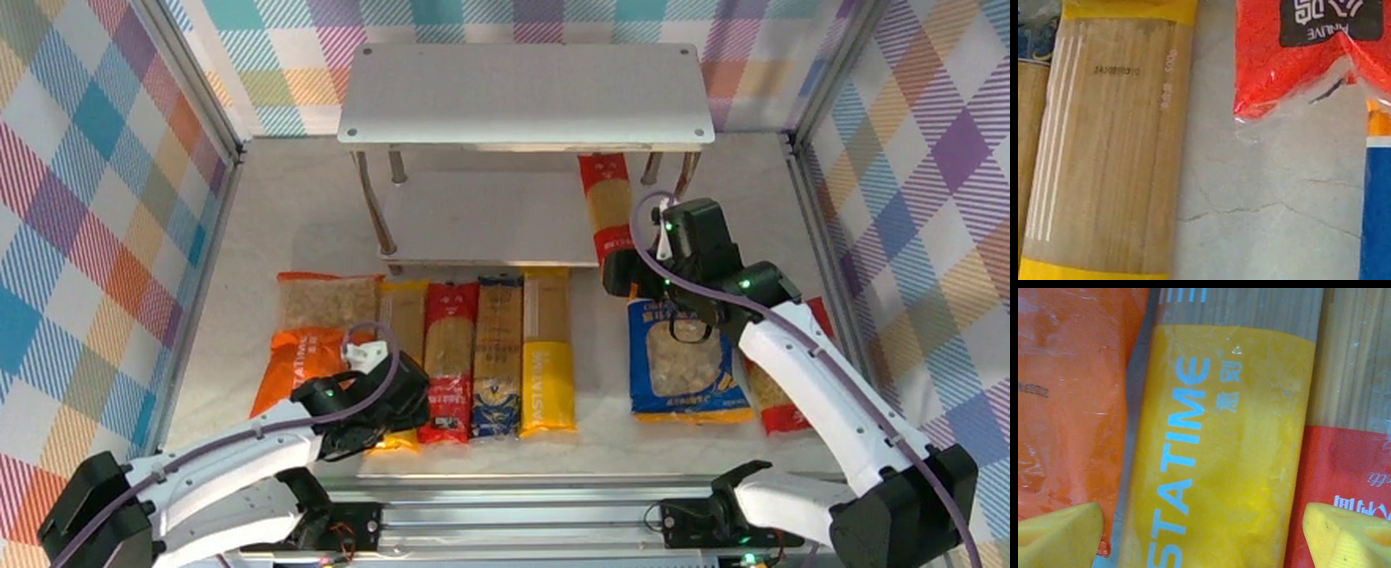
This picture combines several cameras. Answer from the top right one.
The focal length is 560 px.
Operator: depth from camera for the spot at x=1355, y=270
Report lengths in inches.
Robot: Estimated at 10.9 inches.
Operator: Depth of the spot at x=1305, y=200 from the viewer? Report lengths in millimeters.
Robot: Estimated at 288 millimeters.
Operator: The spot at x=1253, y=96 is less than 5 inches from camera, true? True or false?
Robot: False.
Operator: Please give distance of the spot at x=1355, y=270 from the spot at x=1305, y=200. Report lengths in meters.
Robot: Approximately 0.041 meters.
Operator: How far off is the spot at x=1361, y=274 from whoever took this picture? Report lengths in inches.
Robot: Approximately 10.0 inches.
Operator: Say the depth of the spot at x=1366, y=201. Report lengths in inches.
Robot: The depth is 9.9 inches.
